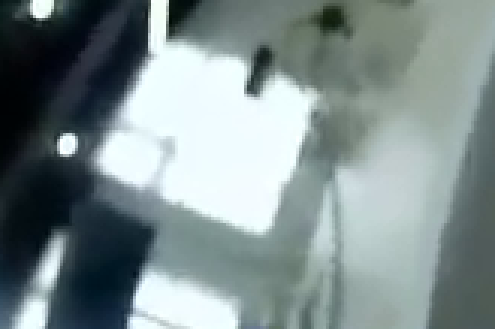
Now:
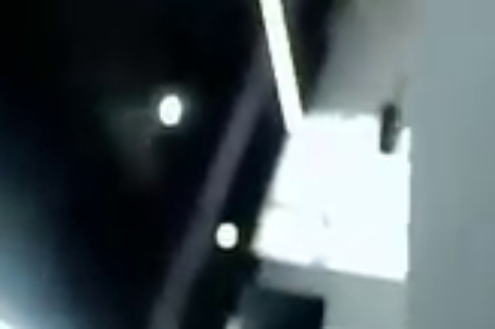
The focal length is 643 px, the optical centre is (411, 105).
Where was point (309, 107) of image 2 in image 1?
[176, 32]
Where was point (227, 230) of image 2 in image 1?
[69, 140]
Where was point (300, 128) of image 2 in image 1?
[162, 52]
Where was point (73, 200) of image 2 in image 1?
out of view
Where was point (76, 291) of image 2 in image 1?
out of view
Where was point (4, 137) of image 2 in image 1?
out of view
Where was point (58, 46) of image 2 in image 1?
out of view
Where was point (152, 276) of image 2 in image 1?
out of view
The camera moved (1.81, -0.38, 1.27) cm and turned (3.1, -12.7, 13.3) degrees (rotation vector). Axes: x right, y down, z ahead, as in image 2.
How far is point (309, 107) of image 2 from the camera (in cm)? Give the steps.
In image 1: (176, 32)
Lens distortion: too large to triangulate
Estimated depth ≈ 594.8 cm
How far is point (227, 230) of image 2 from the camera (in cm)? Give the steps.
In image 1: (69, 140)
Lens distortion: too large to triangulate
Estimated depth ≈ 501.0 cm
